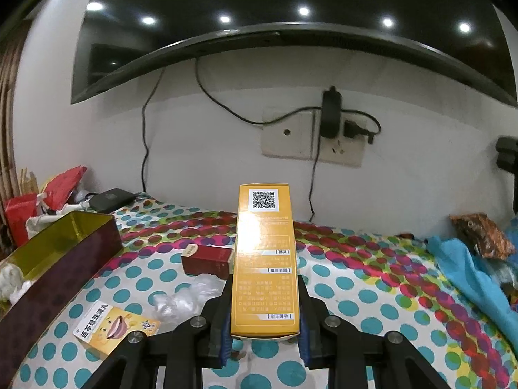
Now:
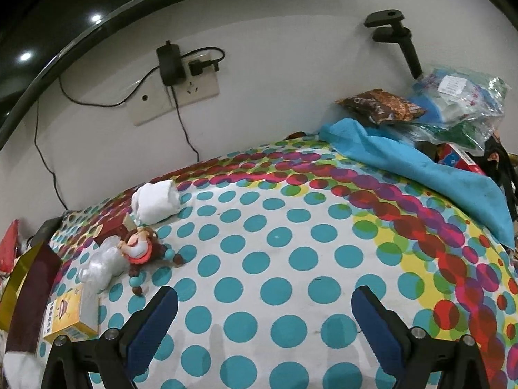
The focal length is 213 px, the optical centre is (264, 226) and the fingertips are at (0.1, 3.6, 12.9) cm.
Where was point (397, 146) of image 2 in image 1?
[491, 286]
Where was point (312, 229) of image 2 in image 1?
[418, 349]
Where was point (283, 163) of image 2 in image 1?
[396, 266]
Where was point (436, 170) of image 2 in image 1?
[513, 318]
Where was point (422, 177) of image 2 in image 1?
[501, 321]
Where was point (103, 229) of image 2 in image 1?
[198, 253]
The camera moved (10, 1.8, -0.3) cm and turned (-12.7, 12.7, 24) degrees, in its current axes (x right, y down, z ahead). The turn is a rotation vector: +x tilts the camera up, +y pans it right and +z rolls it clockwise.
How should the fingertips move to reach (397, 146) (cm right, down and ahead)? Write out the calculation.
Match in image 1: (491, 286)
Lens distortion: too large to triangulate
Depth by eye ≈ 21.9 cm
Right of the camera ≈ 17.0 cm
Down from the camera ≈ -10.2 cm
Offset = (right, down, depth) − fingertips = (17.0, -10.2, 21.9) − (0.1, 3.6, 12.9) = (16.9, -13.8, 9.0) cm
Between the fingers? no
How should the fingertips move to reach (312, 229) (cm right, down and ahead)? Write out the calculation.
Match in image 1: (418, 349)
Lens distortion: too large to triangulate
Depth by eye ≈ 19.7 cm
Right of the camera = (x − centre x) × depth / focal length = (312 − 264) × 19.7 / 213 = 4.4 cm
Down from the camera = (y − centre y) × depth / focal length = (229 − 226) × 19.7 / 213 = 0.3 cm
Offset = (right, down, depth) − fingertips = (4.4, 0.3, 19.7) − (0.1, 3.6, 12.9) = (4.3, -3.3, 6.8) cm
Between the fingers? no
